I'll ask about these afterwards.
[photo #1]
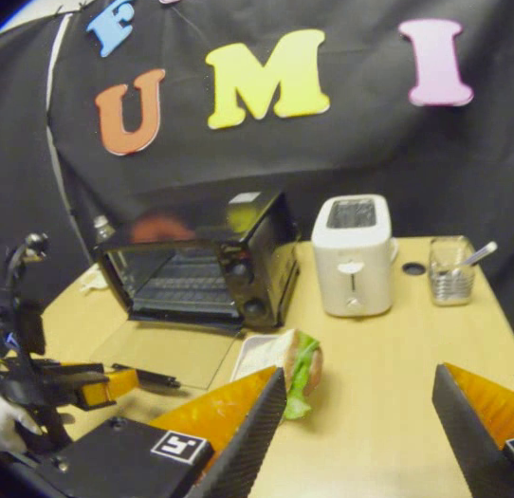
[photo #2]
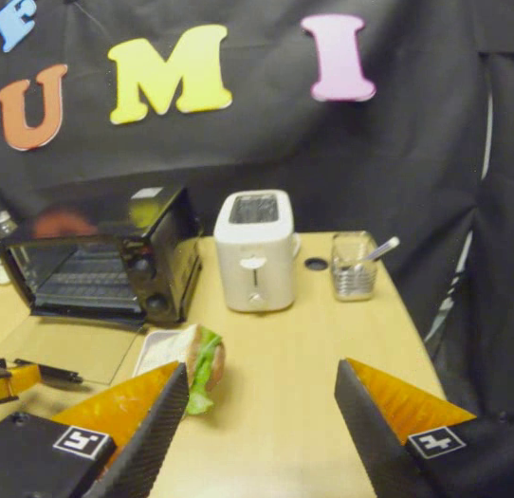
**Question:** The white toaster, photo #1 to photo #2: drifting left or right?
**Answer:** left

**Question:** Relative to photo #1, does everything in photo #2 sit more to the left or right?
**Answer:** left

